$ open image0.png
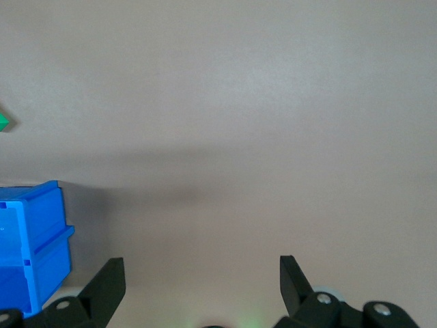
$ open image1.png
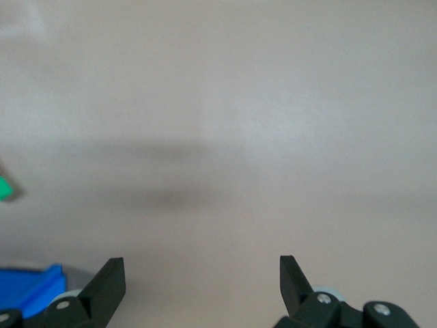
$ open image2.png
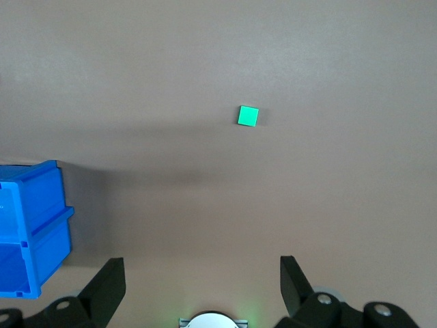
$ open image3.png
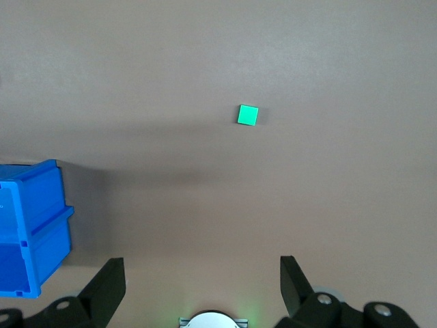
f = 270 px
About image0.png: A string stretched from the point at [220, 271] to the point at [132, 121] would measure 42.0 centimeters.
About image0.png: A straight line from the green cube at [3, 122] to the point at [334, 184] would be 75.9 centimeters long.
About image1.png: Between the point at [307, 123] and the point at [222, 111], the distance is 15.1 centimeters.
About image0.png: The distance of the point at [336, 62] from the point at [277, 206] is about 34.0 centimeters.
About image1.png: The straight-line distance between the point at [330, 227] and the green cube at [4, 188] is 60.4 centimeters.
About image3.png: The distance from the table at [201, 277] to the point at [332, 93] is 52.4 centimeters.
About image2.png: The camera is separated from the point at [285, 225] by 61.3 centimeters.
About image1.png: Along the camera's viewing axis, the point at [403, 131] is 46.4 centimeters out.
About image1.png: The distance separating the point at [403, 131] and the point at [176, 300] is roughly 52.3 centimeters.
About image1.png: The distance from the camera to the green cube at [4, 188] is 47.9 centimeters.
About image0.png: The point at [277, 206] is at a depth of 62.3 centimeters.
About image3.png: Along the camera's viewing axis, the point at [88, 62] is 53.9 centimeters out.
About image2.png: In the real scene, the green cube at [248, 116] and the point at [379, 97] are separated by 26.5 centimeters, point to point.
